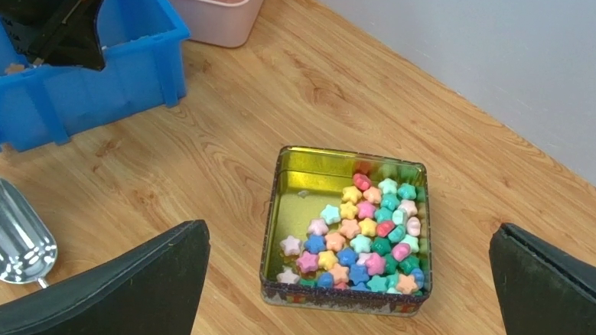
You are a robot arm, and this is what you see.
Report the depth value at the candies located at (366, 236). A rough figure will do. Don't use digits.
Fifty-five centimetres
Range to the spot at pixel (131, 256)? A rough figure will do. Don't use digits.
Twelve centimetres
Guess how far the spot at pixel (42, 157) is from the lens. A rough figure will do. Don't use digits.
Sixty-one centimetres
How far apart, point to point, are the candies located at (366, 236) and the spot at pixel (516, 29)? A rough figure will do. Don't use digits.
Thirty-two centimetres
If I drew a straight line from the spot at pixel (216, 73) to the spot at pixel (131, 256), how long would it be? A rough figure will do. Don't use digits.
Sixty-one centimetres
